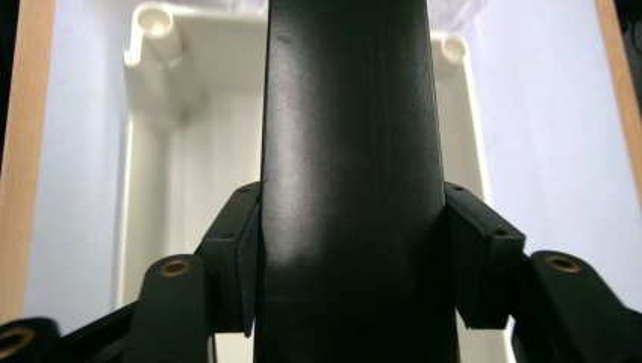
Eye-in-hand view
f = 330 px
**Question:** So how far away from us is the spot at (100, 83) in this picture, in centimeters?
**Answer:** 23.0 cm

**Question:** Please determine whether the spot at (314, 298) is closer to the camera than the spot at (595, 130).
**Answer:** yep

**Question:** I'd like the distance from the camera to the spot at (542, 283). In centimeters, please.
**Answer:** 6.0 cm

